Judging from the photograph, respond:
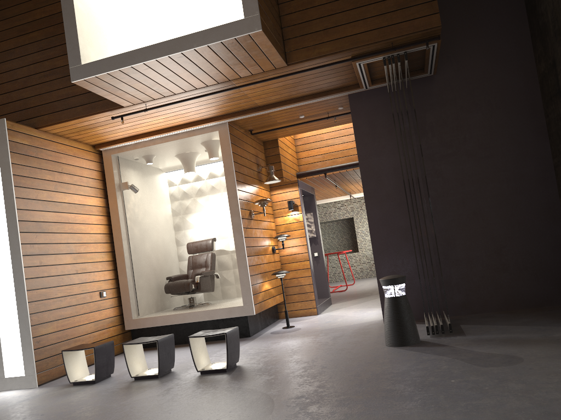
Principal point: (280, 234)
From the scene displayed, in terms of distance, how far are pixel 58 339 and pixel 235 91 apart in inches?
144

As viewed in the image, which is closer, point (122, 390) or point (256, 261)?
point (122, 390)

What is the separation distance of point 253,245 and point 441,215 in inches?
103

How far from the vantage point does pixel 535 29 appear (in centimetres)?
565

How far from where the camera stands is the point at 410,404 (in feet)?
10.1

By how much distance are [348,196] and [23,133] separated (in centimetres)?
974

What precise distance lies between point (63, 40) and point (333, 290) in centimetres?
823

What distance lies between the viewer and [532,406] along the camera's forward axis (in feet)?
8.96

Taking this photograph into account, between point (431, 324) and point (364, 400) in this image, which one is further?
point (431, 324)

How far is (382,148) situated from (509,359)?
333 cm

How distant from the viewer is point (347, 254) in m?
15.8

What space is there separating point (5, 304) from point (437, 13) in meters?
5.62

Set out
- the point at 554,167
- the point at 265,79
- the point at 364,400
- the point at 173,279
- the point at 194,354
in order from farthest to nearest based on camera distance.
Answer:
the point at 173,279, the point at 554,167, the point at 265,79, the point at 194,354, the point at 364,400

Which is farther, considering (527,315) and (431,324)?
(527,315)

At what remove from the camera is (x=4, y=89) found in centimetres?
616

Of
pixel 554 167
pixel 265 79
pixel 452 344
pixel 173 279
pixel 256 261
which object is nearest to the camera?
pixel 452 344

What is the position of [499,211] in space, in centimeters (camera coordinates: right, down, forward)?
(269, -28, 594)

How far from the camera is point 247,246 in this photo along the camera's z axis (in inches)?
265

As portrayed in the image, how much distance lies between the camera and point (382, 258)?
630 centimetres

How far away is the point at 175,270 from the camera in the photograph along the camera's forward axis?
8.54 m

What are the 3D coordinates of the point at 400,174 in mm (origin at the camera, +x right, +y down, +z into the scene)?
(1542, -775, 6250)

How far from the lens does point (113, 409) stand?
400cm

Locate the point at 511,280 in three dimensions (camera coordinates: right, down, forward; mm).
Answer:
(2806, 567, 5897)
